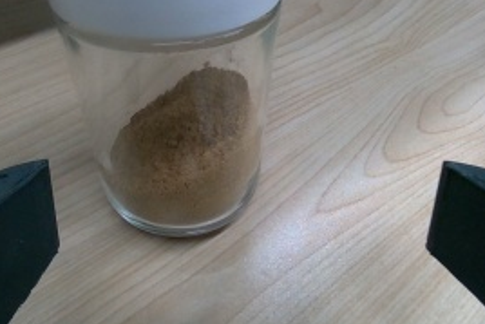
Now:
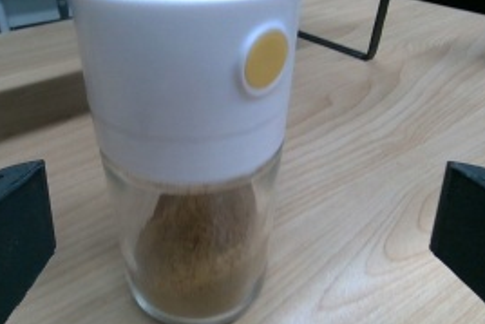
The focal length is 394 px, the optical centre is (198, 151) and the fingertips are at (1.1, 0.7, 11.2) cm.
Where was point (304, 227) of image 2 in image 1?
[298, 132]
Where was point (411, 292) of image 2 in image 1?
[414, 191]
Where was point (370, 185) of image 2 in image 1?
[366, 89]
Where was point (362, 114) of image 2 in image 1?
[355, 20]
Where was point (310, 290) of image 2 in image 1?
[306, 194]
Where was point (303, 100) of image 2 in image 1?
[291, 8]
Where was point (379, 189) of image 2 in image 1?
[376, 92]
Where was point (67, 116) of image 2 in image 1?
[29, 32]
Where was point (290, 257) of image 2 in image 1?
[283, 163]
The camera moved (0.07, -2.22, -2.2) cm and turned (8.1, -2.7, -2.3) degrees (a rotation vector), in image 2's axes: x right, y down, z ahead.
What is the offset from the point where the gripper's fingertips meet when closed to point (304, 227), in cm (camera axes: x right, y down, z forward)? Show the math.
Match in image 1: (298, 132)
Lens distortion: small
Corrected for the turn = (298, 132) rotated by (-8.1, 2.7, 2.3) degrees = (318, 192)
Parallax in y = 192 - 227 = -35 px
Pixels from centre = 192 - 151 = 41 px
Depth = (focal length * move down - pixels from centre * move ahead) / parallax = (394 * (-2.22) - 41 * (-2.2)) / (-35) = (-874.68 - (-90.2)) / (-35) = -784.48 / (-35) = 22.4 cm
Right of the camera = (x - centre x) * depth / focal length = (304 - 198) * 22.4 / 394 = 6.0 cm
Down from the camera = (y - centre y) * depth / focal length = (227 - 151) * 22.4 / 394 = 4.3 cm
Offset = (right, down, depth) - fingertips = (6.0, 4.3, 22.4) - (1.1, 0.7, 11.2) = (4.9, 3.6, 11.2) cm
Between the fingers? no
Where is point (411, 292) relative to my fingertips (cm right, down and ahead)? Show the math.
Match in image 1: (414, 191)
Lens distortion: small
Corrected for the turn = (414, 191) rotated by (-8.1, 2.7, 2.3) degrees = (442, 260)
Parallax in y = 260 - 292 = -32 px
Pixels from centre = 260 - 151 = 109 px
Depth = (focal length * move down - pixels from centre * move ahead) / parallax = (394 * (-2.22) - 109 * (-2.2)) / (-32) = (-874.68 - (-239.8)) / (-32) = -634.88 / (-32) = 19.8 cm
Right of the camera = (x - centre x) * depth / focal length = (411 - 198) * 19.8 / 394 = 10.7 cm
Down from the camera = (y - centre y) * depth / focal length = (292 - 151) * 19.8 / 394 = 7.1 cm
Offset = (right, down, depth) - fingertips = (10.7, 7.1, 19.8) - (1.1, 0.7, 11.2) = (9.6, 6.4, 8.6) cm
Between the fingers? no
